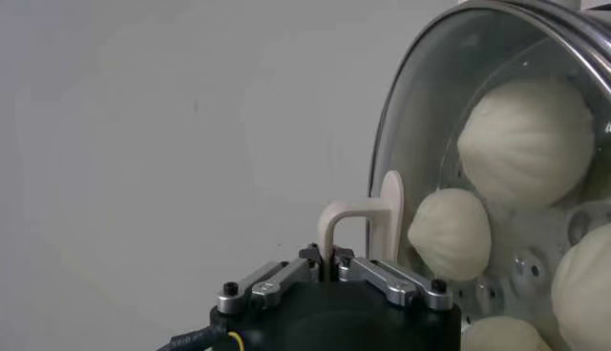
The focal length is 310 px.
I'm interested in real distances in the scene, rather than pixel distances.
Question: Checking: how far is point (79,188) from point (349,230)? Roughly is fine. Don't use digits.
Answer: Forty-seven centimetres

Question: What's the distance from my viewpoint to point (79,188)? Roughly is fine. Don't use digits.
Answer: Fifty-three centimetres

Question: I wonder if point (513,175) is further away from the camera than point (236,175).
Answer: No

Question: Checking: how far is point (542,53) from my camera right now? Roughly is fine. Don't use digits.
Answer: Nineteen centimetres

